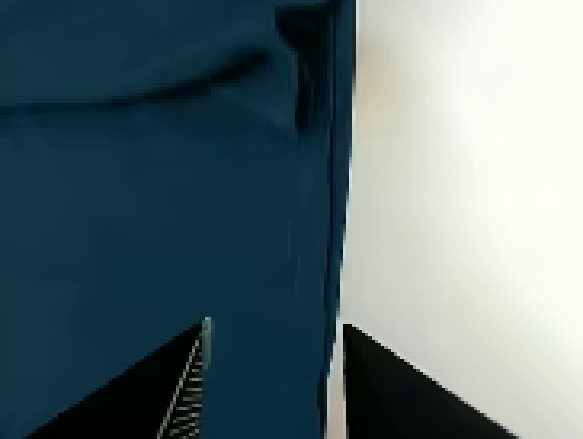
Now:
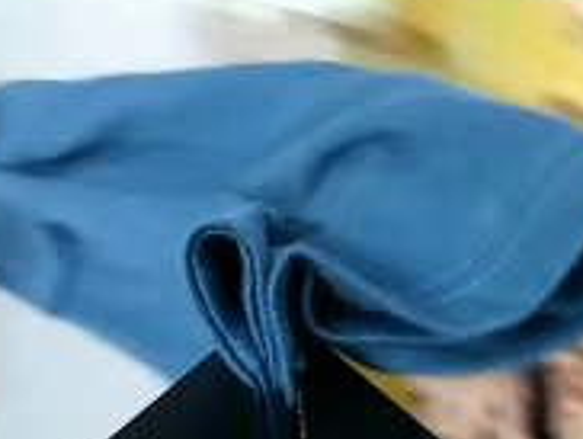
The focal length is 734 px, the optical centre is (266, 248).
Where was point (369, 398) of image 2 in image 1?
on the gripper
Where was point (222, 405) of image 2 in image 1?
on the gripper
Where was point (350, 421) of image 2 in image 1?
on the gripper
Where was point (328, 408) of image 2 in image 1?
on the gripper
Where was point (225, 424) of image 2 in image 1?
on the gripper
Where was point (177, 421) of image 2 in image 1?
on the gripper
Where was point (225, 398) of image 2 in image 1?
on the gripper
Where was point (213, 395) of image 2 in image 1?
on the gripper
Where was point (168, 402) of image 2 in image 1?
on the gripper
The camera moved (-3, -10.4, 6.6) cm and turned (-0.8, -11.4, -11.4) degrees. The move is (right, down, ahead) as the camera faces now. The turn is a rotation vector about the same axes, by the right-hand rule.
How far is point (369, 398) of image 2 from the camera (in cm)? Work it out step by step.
Match in image 1: it moves with the camera, so can't triangulate
Depth ≈ 14.8 cm
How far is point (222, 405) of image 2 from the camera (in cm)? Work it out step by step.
Match in image 1: it moves with the camera, so can't triangulate
Depth ≈ 14.5 cm
